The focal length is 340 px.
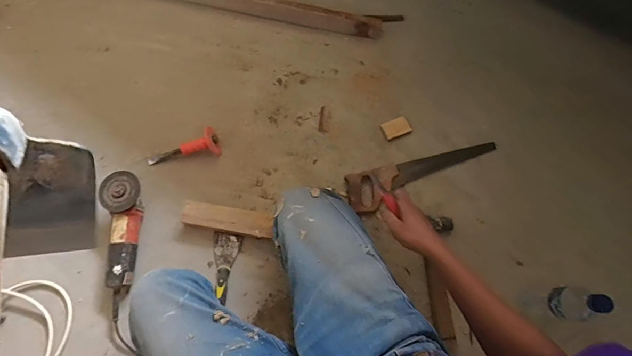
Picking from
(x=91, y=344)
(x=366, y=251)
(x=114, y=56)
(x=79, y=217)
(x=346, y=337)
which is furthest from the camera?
(x=114, y=56)

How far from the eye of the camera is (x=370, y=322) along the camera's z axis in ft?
1.72

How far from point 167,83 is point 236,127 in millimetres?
251

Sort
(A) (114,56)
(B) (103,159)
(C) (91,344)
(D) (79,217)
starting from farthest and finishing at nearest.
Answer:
(A) (114,56)
(B) (103,159)
(C) (91,344)
(D) (79,217)

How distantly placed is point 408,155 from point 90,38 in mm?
1029

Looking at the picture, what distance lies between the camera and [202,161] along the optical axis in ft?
3.08

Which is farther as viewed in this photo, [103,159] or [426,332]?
[103,159]

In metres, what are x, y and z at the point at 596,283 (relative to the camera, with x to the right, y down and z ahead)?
(0.687, 0.258, 0.840)

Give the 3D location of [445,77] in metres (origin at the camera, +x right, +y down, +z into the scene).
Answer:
(0.448, -0.347, 1.181)

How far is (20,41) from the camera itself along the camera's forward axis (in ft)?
3.45

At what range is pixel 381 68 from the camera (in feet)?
3.38

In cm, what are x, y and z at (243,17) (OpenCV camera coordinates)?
(-22.4, -49.8, 106.4)

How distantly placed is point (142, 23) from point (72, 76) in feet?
0.86

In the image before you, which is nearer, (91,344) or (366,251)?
(366,251)

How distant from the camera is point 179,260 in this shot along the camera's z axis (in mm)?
847

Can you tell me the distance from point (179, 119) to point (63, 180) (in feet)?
1.93

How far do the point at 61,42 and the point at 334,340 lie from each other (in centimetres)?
116.4

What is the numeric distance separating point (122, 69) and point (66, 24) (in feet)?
0.81

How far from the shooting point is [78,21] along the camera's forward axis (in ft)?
3.50

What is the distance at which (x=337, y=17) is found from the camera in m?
1.04

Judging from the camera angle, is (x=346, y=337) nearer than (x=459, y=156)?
Yes

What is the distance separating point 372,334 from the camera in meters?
0.51

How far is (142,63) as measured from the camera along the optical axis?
1.04 m
